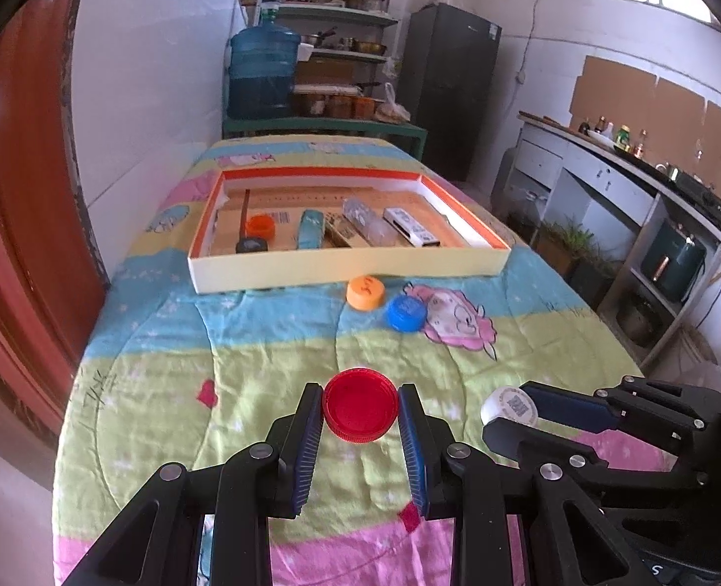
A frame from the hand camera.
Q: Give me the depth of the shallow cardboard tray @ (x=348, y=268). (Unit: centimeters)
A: About 25.0cm.
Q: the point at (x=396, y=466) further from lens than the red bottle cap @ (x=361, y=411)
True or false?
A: True.
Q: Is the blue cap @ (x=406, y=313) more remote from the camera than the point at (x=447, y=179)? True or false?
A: False.
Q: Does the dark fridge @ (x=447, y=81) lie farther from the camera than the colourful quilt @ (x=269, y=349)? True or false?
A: True.
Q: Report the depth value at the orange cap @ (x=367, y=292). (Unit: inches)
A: About 9.2in.
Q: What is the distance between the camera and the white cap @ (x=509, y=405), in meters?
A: About 0.130m.
